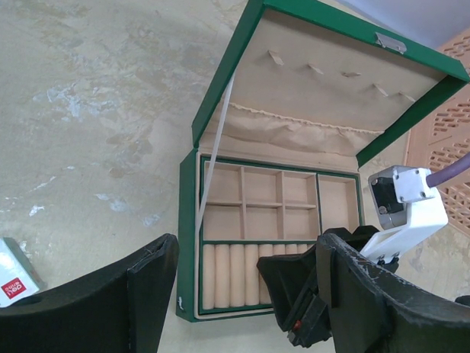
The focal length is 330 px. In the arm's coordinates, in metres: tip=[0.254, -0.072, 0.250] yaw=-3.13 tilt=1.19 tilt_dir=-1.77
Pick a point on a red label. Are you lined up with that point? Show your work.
Red label: at (13, 287)
Going straight down, the gripper lands at: (157, 269)
Gap right in the image ≈ -0.118 m
Gap up in the image ≈ -0.020 m
Image right, in the arm's axes = (cos(yaw), sin(yaw)) = (cos(-3.13), sin(-3.13)) = (-1.000, -0.012)
Image up, in the arm's axes = (-sin(yaw), cos(yaw)) = (0.012, -1.000)
Move = gap right * image right + gap up * image up = -0.118 * (-1.000, -0.012) + (-0.020) * (0.012, -1.000) = (0.118, 0.021) m
Goal = tip + move = (0.254, -0.072) + (0.118, 0.021) = (0.372, -0.051) m
Distance to move = sqrt(0.118^2 + 0.021^2) = 0.120 m
Lined up (within 0.02 m)? 0.120 >= 0.02, so no
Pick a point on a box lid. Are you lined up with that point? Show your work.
Box lid: at (338, 83)
Going straight down, the gripper lands at: (157, 269)
Gap right in the image ≈ 0.123 m
Gap up in the image ≈ 0.169 m
Image right, in the arm's axes = (cos(yaw), sin(yaw)) = (cos(-3.13), sin(-3.13)) = (-1.000, -0.012)
Image up, in the arm's axes = (-sin(yaw), cos(yaw)) = (0.012, -1.000)
Move = gap right * image right + gap up * image up = 0.123 * (-1.000, -0.012) + 0.169 * (0.012, -1.000) = (-0.121, -0.170) m
Goal = tip + move = (0.254, -0.072) + (-0.121, -0.170) = (0.133, -0.242) m
Distance to move = sqrt((-0.121)^2 + (-0.170)^2) = 0.209 m
Lined up (within 0.02 m)? 0.209 >= 0.02, so no
